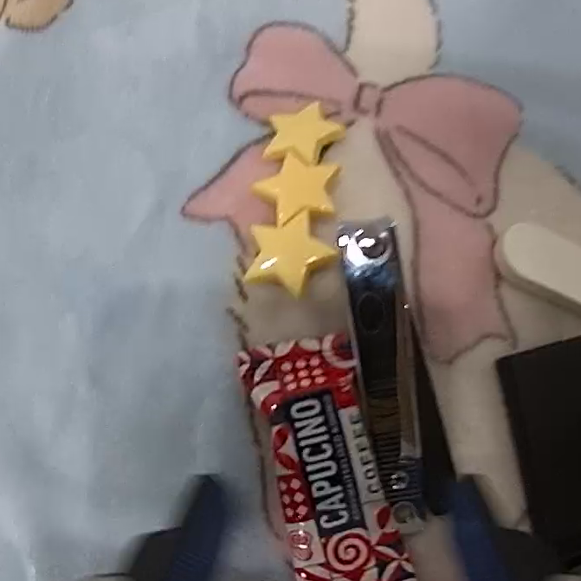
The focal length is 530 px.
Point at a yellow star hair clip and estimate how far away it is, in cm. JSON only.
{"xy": [300, 133], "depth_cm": 12.2}
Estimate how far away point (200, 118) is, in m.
0.122
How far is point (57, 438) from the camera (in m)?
0.107
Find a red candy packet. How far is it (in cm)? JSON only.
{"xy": [348, 551], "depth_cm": 11.0}
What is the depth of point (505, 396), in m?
0.121
